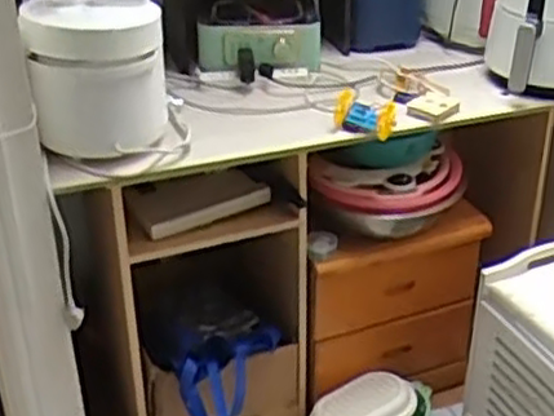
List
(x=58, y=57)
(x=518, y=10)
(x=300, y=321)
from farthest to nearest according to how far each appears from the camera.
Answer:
(x=300, y=321) → (x=518, y=10) → (x=58, y=57)

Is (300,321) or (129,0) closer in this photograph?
(129,0)

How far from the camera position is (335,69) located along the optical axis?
6.153 feet

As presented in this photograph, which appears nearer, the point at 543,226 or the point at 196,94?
the point at 196,94

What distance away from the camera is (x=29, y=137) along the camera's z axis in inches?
52.36

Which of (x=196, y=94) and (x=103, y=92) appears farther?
(x=196, y=94)

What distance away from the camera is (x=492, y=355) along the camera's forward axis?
1.72m

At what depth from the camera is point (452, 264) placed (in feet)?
5.97

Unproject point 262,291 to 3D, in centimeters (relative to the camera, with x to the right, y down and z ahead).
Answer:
(-2.8, 17.2, 181.4)

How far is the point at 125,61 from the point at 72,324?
45.6 centimetres

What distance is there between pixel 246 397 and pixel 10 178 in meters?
0.71

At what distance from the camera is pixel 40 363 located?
63.35 inches

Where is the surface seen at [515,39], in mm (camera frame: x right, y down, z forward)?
(476, -336, 1699)

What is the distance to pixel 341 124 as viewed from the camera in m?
1.60

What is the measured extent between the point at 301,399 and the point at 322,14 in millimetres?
828

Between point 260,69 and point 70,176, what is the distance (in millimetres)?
491

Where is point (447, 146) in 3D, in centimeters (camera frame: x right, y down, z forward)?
(34.1, -12.3, 172.0)

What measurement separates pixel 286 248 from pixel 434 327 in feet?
1.48

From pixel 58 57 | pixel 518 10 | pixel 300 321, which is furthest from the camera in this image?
pixel 300 321

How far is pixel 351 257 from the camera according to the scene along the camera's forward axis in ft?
5.78

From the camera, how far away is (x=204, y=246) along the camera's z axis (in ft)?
5.38

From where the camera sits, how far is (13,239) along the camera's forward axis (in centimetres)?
143.4

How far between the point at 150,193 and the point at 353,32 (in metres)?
0.61
